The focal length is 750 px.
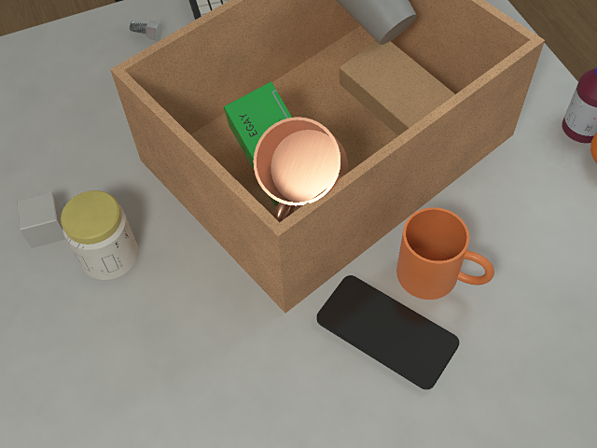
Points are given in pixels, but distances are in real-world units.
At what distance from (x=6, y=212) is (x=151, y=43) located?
0.34 metres

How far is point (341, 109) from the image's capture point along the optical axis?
40.58 inches

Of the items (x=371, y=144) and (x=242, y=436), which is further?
(x=371, y=144)

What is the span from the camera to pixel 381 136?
100.3 centimetres

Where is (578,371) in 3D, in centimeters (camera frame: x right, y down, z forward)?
(30.8, 16.2, 82.0)

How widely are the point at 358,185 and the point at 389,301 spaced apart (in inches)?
6.45

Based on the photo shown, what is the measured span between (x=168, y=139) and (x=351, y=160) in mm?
263

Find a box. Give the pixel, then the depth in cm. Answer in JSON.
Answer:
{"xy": [393, 86], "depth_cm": 93.2}

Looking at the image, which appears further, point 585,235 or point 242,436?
point 585,235

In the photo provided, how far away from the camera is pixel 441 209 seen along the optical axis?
2.751 ft

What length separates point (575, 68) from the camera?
2.00 meters

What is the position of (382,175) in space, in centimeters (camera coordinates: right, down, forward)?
(9.0, -5.2, 79.8)

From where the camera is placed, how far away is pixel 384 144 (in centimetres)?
99.6

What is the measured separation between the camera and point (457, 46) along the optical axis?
3.177ft

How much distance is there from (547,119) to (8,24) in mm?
1687

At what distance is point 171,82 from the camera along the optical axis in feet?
3.02

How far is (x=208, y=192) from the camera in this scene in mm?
829

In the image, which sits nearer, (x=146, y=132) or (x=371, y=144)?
(x=146, y=132)
